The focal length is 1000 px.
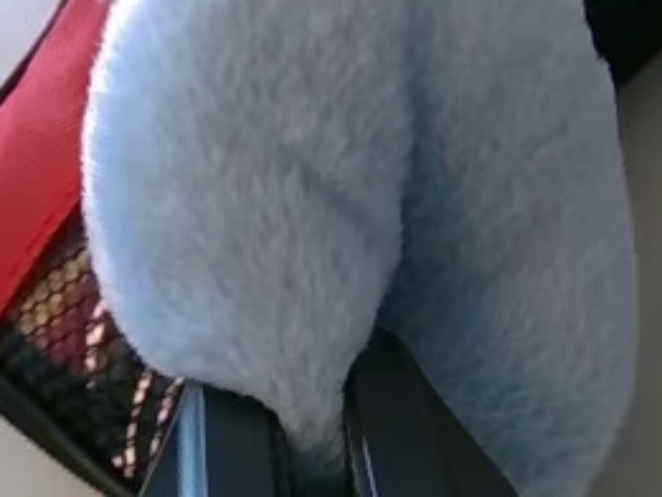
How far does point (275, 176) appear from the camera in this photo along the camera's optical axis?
0.373 ft

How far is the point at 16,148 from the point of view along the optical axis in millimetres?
236

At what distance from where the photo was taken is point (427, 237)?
128mm

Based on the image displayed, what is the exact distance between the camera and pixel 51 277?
21.5 cm

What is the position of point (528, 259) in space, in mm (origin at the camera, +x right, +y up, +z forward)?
(25, -2, 129)

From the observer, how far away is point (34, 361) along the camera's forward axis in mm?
211

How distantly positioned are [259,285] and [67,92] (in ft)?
0.451

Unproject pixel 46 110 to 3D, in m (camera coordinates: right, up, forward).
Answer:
(-0.067, 0.032, 0.234)

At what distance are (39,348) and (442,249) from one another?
0.376 ft

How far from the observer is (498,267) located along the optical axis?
129 mm

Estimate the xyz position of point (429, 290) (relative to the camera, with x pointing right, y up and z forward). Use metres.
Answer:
(0.013, -0.006, 0.131)

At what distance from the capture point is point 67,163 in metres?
0.227

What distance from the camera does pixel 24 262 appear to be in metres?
0.221

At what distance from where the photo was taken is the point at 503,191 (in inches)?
4.96
